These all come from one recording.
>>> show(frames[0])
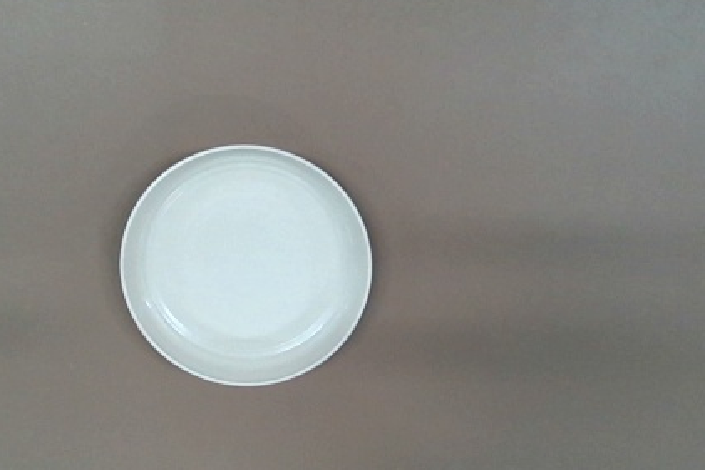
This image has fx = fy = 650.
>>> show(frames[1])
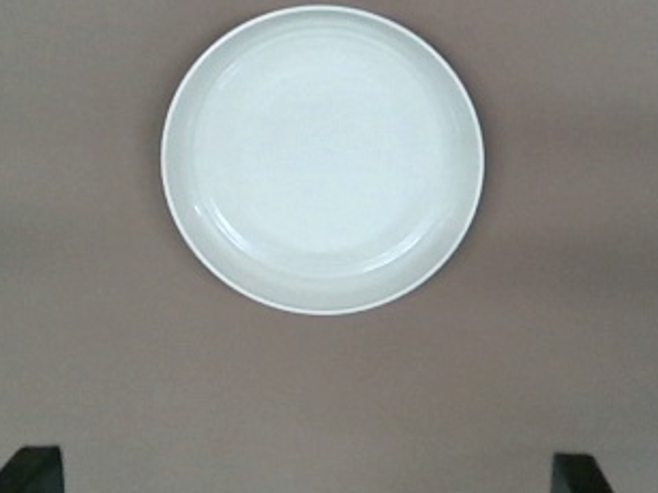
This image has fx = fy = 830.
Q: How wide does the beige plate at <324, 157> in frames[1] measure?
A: Around 19.9 cm.
